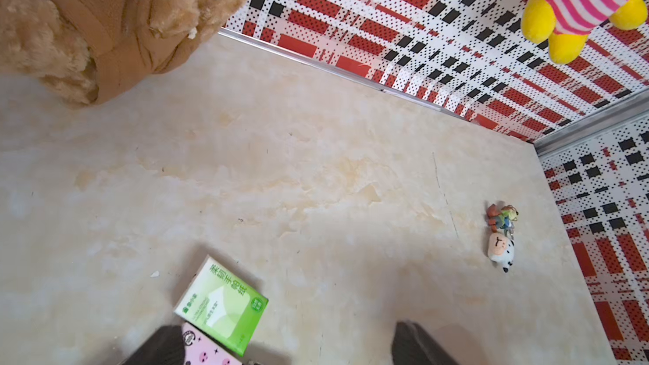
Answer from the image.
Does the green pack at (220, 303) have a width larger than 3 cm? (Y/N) Y
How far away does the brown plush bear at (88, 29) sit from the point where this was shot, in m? 0.239 m
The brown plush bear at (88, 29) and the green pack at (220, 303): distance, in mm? 246 mm
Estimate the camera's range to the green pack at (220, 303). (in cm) 27.2 cm
